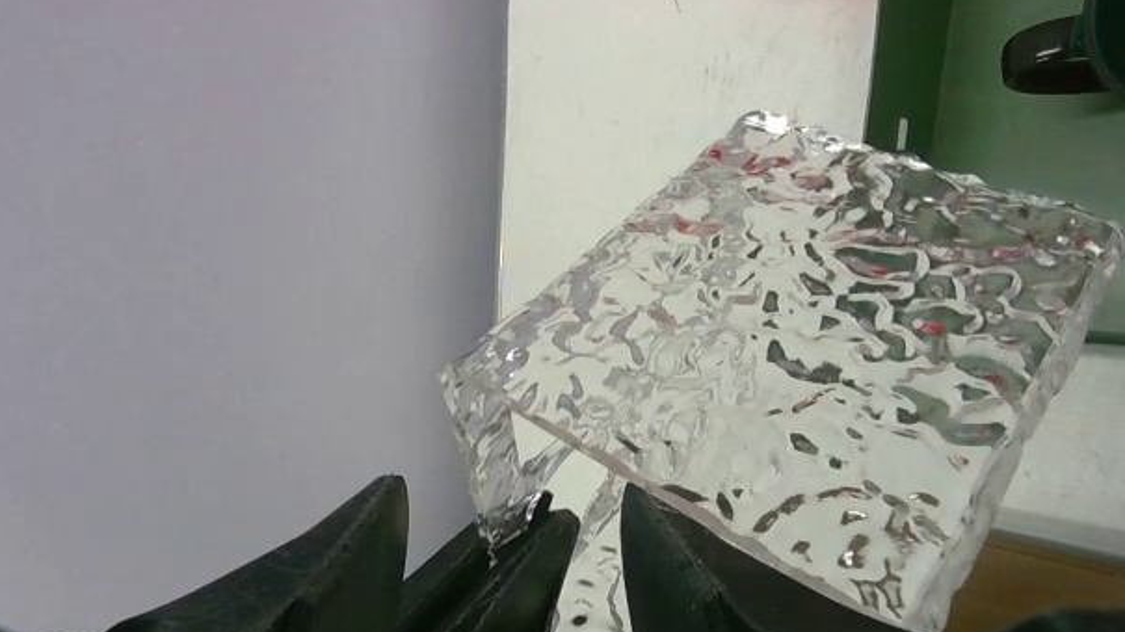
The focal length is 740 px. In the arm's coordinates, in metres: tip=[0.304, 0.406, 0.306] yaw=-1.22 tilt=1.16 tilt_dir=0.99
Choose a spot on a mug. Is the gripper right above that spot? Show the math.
Mug: at (1064, 56)
Going straight down, the gripper lands at: (1058, 429)
Gap right in the image ~ 0.020 m
Gap up in the image ~ 0.140 m
Image right, in the arm's axes = (cos(yaw), sin(yaw)) = (cos(-1.22), sin(-1.22)) = (0.344, -0.939)
Image up, in the arm's axes = (-sin(yaw), cos(yaw)) = (0.939, 0.344)
Move = gap right * image right + gap up * image up = 0.020 * (0.344, -0.939) + 0.140 * (0.939, 0.344) = (0.138, 0.029) m
Target = tip + move = (0.304, 0.406) + (0.138, 0.029) = (0.442, 0.435) m
Length of the move = sqrt(0.138**2 + 0.029**2) = 0.141 m
Lined up (within 0.02 m)? 0.141 >= 0.02, so no
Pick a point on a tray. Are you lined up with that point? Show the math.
Tray: at (941, 103)
Going straight down, the gripper lands at: (1058, 429)
Gap right in the image ~ -0.052 m
Gap up in the image ~ 0.158 m
Image right, in the arm's axes = (cos(yaw), sin(yaw)) = (cos(-1.22), sin(-1.22)) = (0.344, -0.939)
Image up, in the arm's axes = (-sin(yaw), cos(yaw)) = (0.939, 0.344)
Move = gap right * image right + gap up * image up = -0.052 * (0.344, -0.939) + 0.158 * (0.939, 0.344) = (0.130, 0.103) m
Target = tip + move = (0.304, 0.406) + (0.130, 0.103) = (0.434, 0.509) m
Length of the move = sqrt(0.130**2 + 0.103**2) = 0.166 m
Lined up (within 0.02 m)? 0.166 >= 0.02, so no
